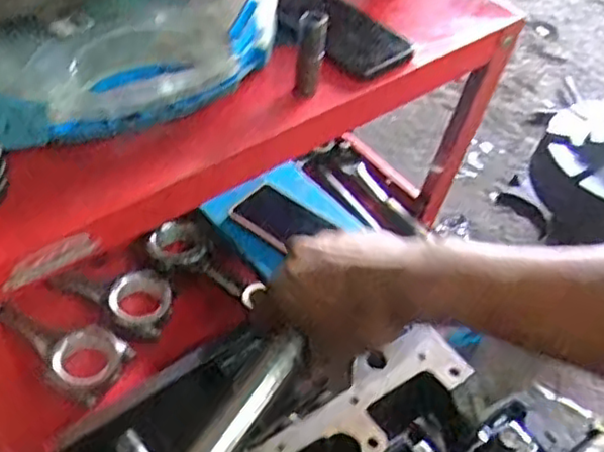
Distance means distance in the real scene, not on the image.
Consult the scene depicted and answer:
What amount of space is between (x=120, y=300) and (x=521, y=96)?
1.47 meters

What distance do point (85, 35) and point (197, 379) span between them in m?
0.42

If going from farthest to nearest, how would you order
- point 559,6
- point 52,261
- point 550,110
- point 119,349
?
point 559,6 > point 550,110 > point 119,349 > point 52,261

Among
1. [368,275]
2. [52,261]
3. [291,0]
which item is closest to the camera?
[368,275]

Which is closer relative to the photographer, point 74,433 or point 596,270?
point 596,270

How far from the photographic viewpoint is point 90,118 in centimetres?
51.8

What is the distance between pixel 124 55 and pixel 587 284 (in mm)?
392

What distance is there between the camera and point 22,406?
664 millimetres

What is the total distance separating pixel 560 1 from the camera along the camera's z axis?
2.25m

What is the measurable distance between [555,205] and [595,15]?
1033 mm

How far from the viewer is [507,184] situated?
169.2 cm

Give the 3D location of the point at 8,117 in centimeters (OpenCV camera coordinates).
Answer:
(-21.4, -7.9, 49.1)

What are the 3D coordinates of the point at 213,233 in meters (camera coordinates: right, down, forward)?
(-0.113, 0.010, 0.877)

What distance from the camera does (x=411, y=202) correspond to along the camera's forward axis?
1.02 meters

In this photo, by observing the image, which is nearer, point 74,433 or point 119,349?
point 74,433

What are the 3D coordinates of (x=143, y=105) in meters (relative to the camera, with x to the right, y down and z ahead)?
(-0.122, -0.093, 0.528)

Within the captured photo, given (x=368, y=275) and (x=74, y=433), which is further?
(x=74, y=433)

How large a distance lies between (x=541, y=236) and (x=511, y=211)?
0.09 m

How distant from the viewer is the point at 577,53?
214.2cm

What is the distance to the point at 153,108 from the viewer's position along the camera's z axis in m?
0.53

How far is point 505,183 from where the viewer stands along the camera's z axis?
172.1 cm

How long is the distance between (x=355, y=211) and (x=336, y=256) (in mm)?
541

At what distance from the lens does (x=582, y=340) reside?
1.185ft
